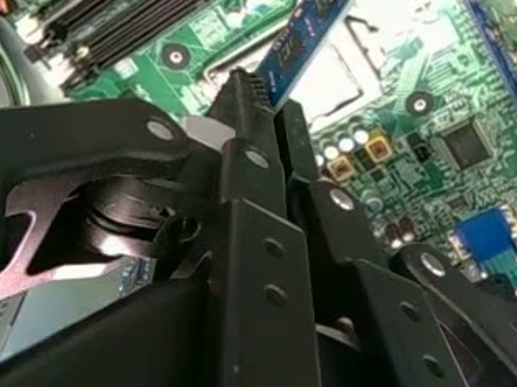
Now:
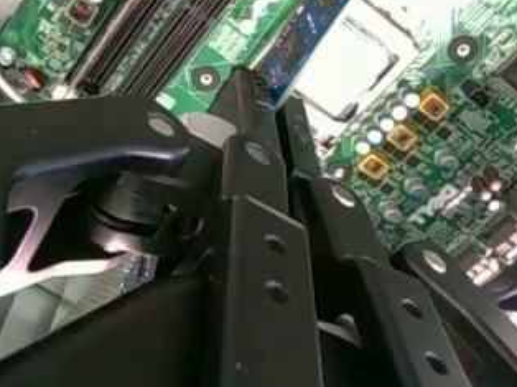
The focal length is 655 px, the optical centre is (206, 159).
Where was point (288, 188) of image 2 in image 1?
[287, 191]
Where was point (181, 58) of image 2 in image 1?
[159, 29]
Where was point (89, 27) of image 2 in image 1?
out of view
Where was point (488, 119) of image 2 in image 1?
[420, 174]
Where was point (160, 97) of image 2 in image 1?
[126, 63]
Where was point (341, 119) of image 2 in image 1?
hidden
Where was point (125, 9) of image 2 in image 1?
out of view
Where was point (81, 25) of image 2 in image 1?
out of view
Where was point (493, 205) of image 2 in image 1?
hidden
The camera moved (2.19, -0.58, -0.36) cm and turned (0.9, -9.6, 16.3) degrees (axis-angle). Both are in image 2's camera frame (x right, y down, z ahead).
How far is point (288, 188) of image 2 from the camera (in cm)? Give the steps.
Match in image 1: (287, 191)
Lens distortion: small
Without the rotation = (287, 191) rotated by (-0.9, 9.6, -16.3) degrees = (408, 162)
Shift in x = 408 - 288 = 120 px
Pixels from centre = 408 - 206 = 202 px
Depth = (focal length * move right - pixels from centre * move ahead) / shift = (655 * 2.19 - 202 * (-0.36)) / 120 = (1434.45 - (-72.72)) / 120 = 1507.17 / 120 = 12.6 cm
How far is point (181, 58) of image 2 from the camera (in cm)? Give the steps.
Match in image 1: (159, 29)
Lens distortion: small
Without the rotation = (159, 29) rotated by (-0.9, 9.6, -16.3) degrees = (234, 43)
Shift in x = 234 - 181 = 53 px
Pixels from centre = 234 - 206 = 28 px
Depth = (focal length * move right - pixels from centre * move ahead) / shift = (655 * 2.19 - 28 * (-0.36)) / 53 = (1434.45 - (-10.08)) / 53 = 1444.53 / 53 = 27.3 cm
